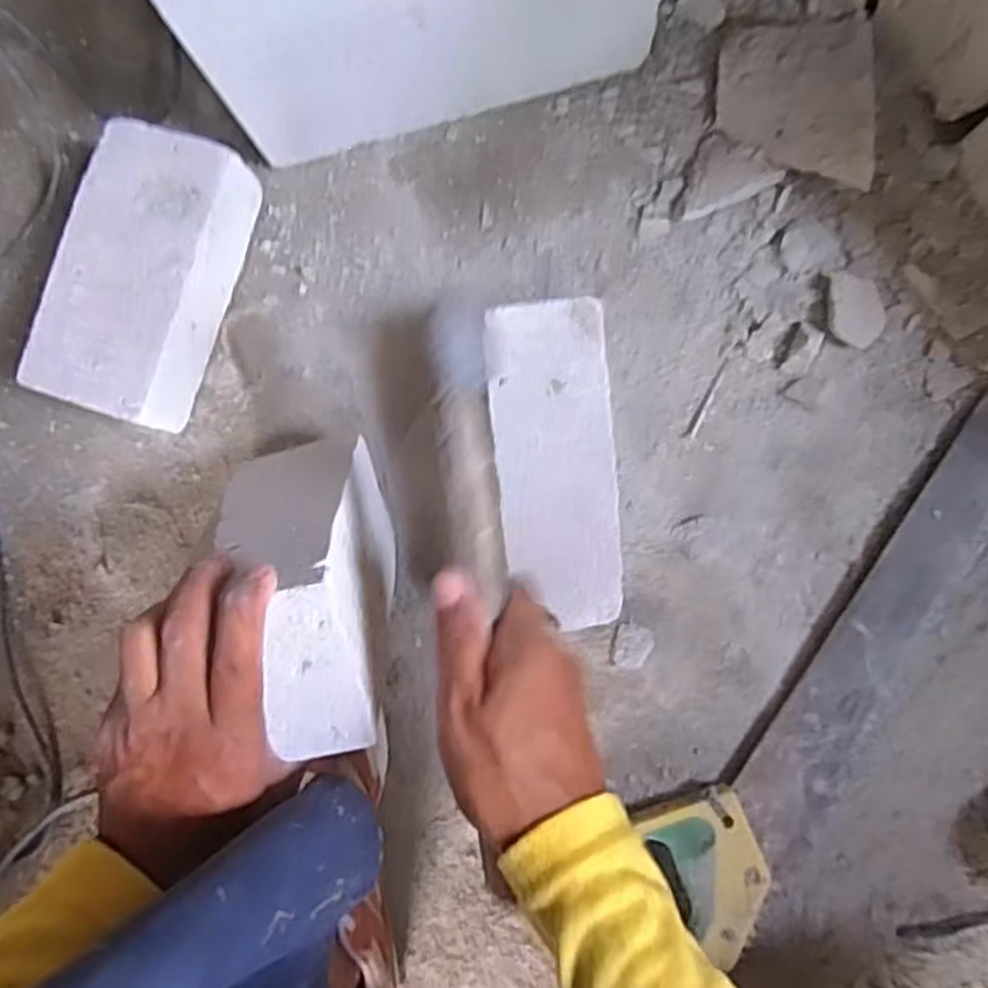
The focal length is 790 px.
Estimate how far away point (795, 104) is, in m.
0.540
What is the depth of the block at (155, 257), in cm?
57.9
